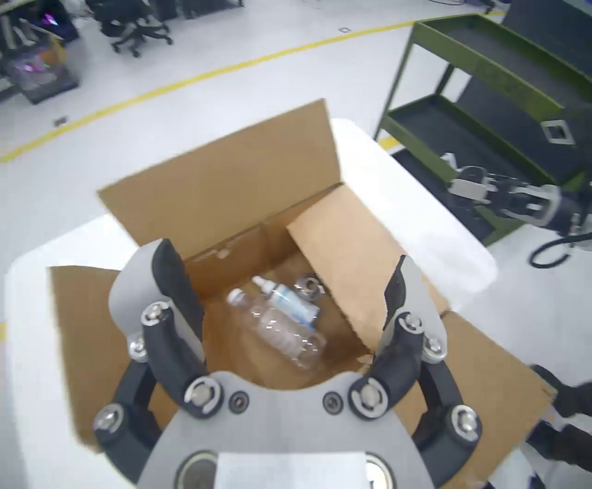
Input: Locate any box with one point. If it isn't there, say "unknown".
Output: (218, 185)
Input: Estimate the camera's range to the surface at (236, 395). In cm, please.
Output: 6.0
